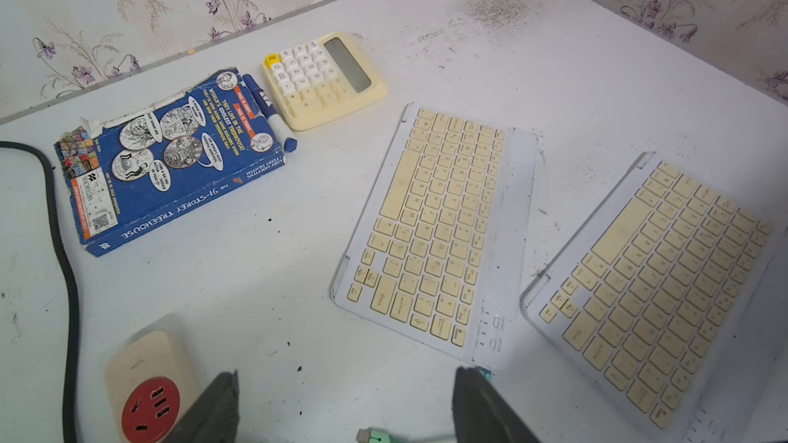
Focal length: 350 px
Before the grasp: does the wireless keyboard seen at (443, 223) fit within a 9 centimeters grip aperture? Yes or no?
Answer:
No
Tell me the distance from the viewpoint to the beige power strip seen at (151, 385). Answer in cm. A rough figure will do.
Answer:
Approximately 24 centimeters
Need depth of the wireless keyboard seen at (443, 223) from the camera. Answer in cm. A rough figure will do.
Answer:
Approximately 33 centimeters
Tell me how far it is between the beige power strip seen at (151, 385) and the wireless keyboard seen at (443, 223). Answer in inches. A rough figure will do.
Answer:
Approximately 10 inches
